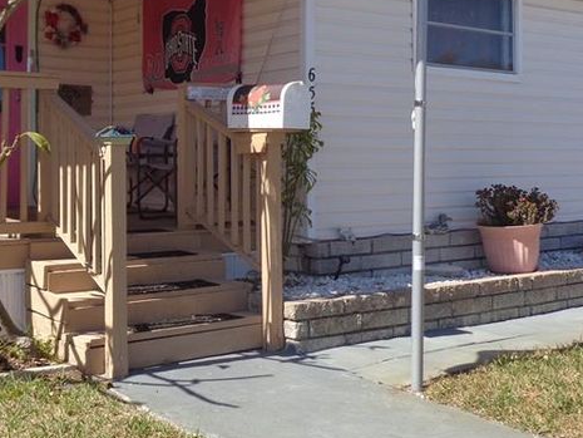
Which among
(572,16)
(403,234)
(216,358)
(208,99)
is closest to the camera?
(216,358)

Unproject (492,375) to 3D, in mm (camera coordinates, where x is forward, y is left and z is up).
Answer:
(4954, -1094, -855)

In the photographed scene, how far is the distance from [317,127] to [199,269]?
55.6 inches

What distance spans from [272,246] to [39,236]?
1.51 meters

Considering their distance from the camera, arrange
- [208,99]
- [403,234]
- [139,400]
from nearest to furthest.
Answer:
[139,400]
[208,99]
[403,234]

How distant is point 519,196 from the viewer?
24.3 ft

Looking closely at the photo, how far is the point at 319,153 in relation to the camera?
661cm

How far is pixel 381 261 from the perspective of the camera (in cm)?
699

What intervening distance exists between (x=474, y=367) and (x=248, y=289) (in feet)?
4.80

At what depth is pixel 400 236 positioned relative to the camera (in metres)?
7.12

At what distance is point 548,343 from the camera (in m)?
5.84

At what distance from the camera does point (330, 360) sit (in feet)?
17.2

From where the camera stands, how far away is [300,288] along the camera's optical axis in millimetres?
6099

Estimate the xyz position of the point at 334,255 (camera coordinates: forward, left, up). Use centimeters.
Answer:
(663, -32, -27)

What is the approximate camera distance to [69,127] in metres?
5.08

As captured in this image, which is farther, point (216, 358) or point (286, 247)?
point (286, 247)

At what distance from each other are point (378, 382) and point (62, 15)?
4780mm

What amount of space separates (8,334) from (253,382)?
143cm

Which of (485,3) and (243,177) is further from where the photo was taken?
(485,3)

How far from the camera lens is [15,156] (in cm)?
666

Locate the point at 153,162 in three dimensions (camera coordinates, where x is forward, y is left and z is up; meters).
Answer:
(7.30, 1.18, 0.48)

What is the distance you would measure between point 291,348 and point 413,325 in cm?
102

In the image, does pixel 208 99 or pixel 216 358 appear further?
pixel 208 99
